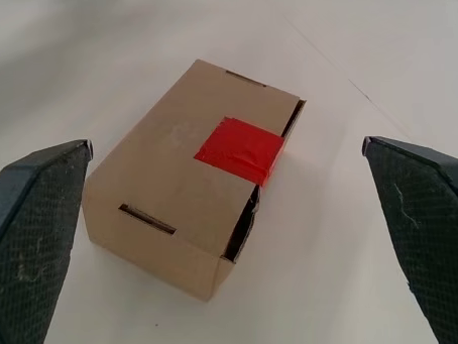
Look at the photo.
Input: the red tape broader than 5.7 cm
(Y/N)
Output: N
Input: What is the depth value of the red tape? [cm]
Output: I'd estimate 24.7 cm.
